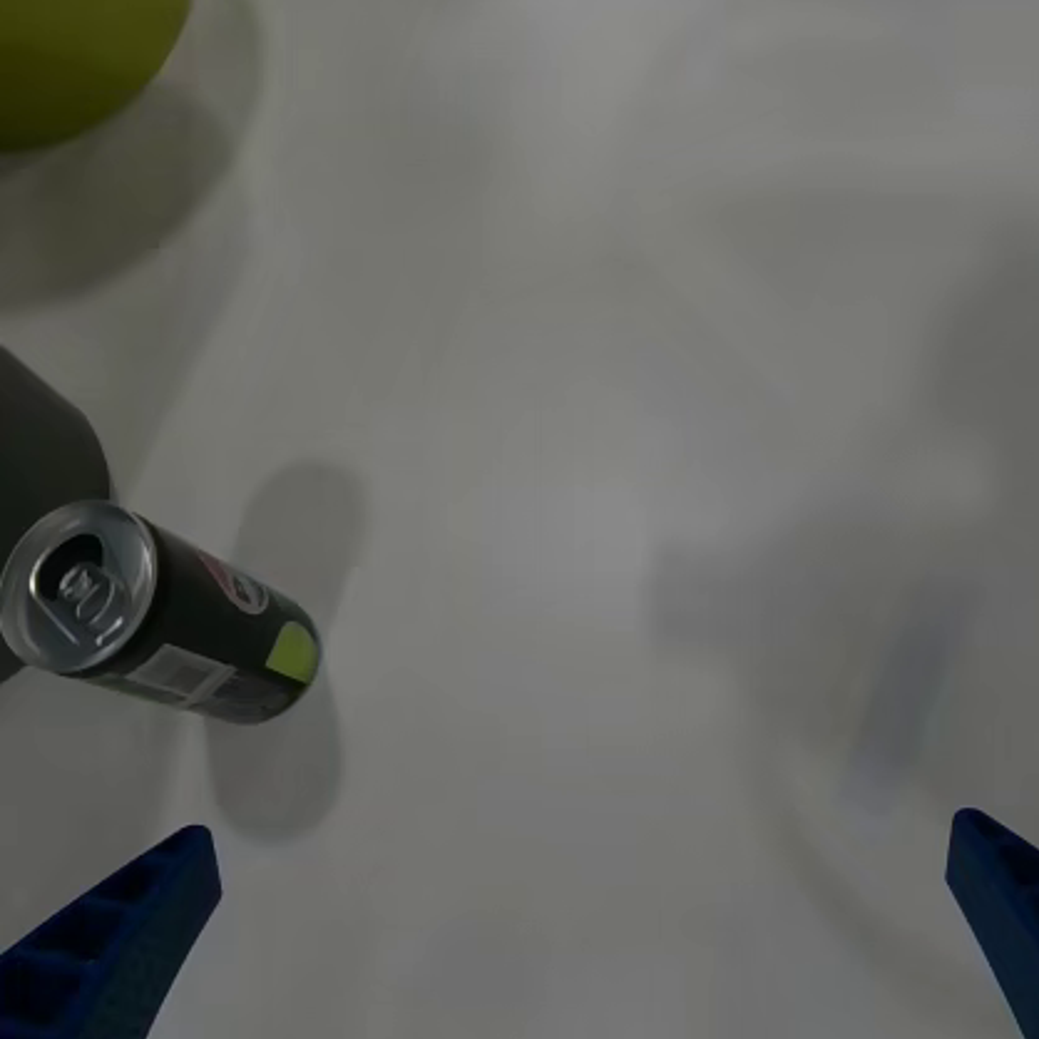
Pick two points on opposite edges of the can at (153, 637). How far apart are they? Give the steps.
Actual span ≈ 4.9 cm
Endpoints: (135, 694), (186, 543)
Span in the image = √((186 − 135)² + (694 − 543)²) = 159 px
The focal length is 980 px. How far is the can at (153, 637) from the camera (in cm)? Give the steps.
Depth = focal length × actual span / span in the image = 980 × 4.9 / 159 = 30.2 cm
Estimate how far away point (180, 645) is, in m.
0.296
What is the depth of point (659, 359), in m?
0.381
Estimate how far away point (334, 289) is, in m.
0.423
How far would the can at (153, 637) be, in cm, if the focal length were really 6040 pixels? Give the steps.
Depth = focal length × actual span / span in the image = 6040 × 4.9 / 159 = 186.1 cm
